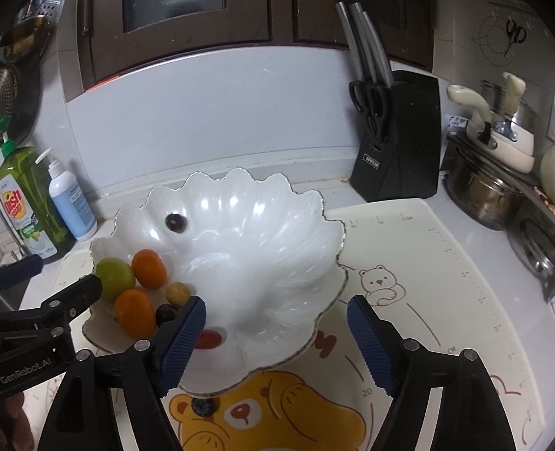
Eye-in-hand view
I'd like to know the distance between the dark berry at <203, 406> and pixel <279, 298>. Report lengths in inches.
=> 5.2
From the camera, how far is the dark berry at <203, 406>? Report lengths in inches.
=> 5.4
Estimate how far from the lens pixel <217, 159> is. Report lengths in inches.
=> 14.8
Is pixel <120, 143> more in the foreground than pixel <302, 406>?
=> Nope.
